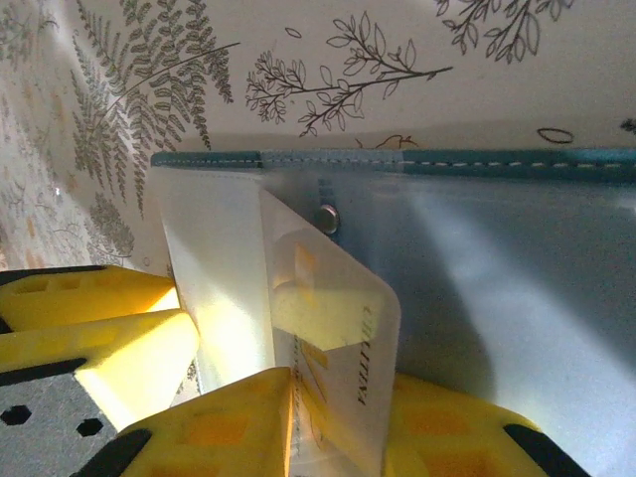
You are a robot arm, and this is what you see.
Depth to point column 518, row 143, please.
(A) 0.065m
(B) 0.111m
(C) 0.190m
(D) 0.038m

A

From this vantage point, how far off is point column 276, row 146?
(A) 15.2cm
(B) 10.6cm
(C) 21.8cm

B

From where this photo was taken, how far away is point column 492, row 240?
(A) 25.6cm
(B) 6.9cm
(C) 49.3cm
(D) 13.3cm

B

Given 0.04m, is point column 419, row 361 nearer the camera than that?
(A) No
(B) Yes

A

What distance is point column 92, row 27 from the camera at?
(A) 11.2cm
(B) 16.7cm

B

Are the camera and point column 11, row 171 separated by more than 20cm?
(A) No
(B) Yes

B

